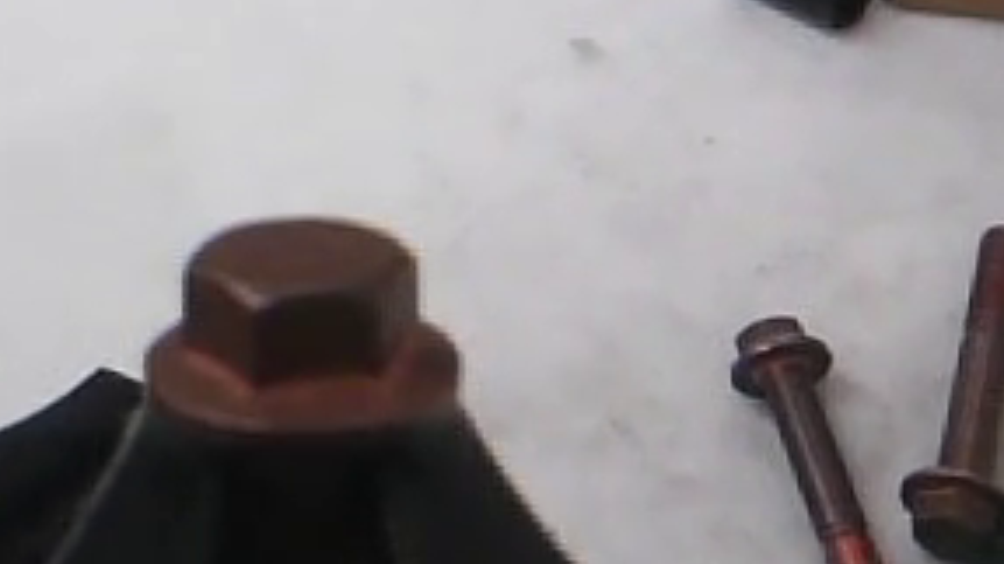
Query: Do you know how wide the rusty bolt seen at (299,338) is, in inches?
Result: 0.7
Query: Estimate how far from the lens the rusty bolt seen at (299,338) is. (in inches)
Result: 4.2
